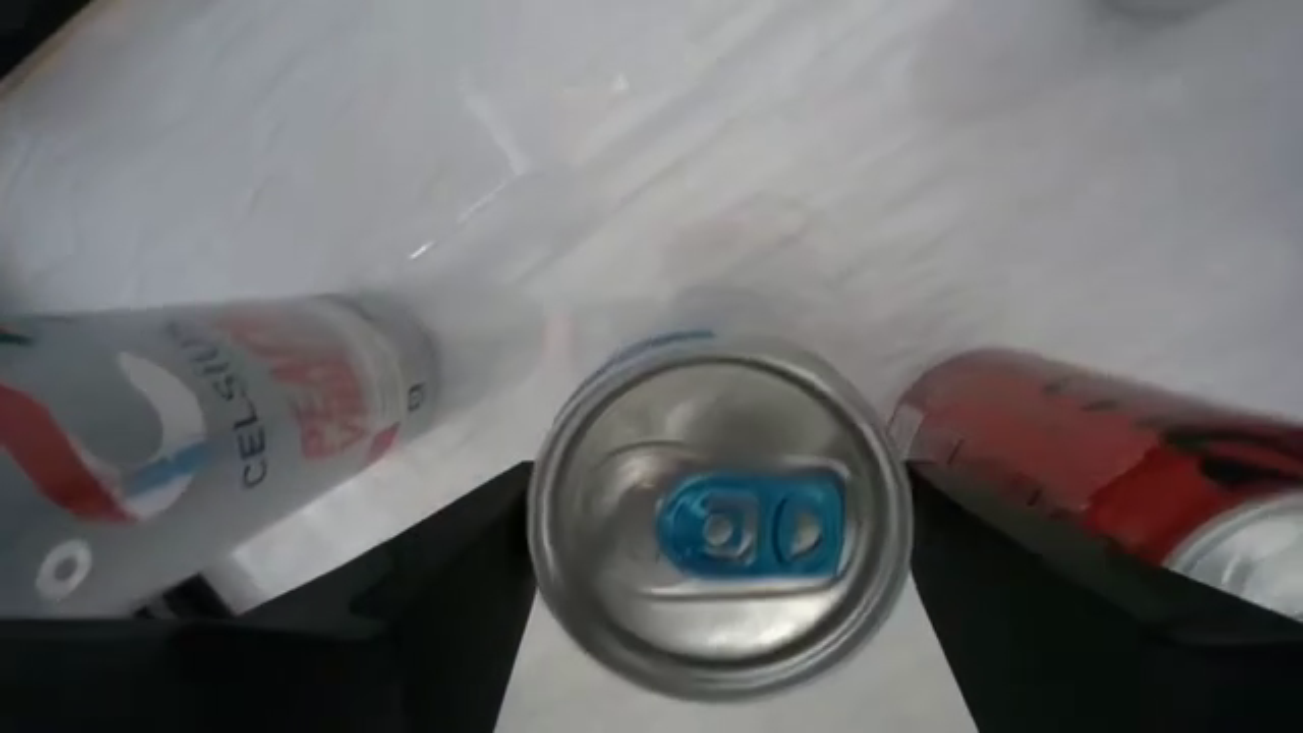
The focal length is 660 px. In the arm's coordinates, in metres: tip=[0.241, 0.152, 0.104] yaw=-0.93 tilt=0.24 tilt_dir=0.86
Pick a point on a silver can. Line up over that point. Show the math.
Silver can: at (721, 528)
Spot straight below the gripper: (718, 487)
Gap right in the picture ≈ 0.000 m
Gap up in the picture ≈ 0.001 m
Picture right, in the arm's axes = (cos(yaw), sin(yaw)) = (cos(-0.93), sin(-0.93)) = (0.598, -0.802)
Picture up, in the arm's axes = (-sin(yaw), cos(yaw)) = (0.802, 0.598)
Move = gap right × picture right + gap up × picture up = 0.000 × (0.598, -0.802) + 0.001 × (0.802, 0.598) = (0.001, 0.001) m
New position = tip + move = (0.241, 0.152) + (0.001, 0.001) = (0.242, 0.153) m
Distance to move = √(0.001² + 0.001²) = 0.001 m
Lined up already (within 0.02 m)? 0.001 < 0.02, so yes
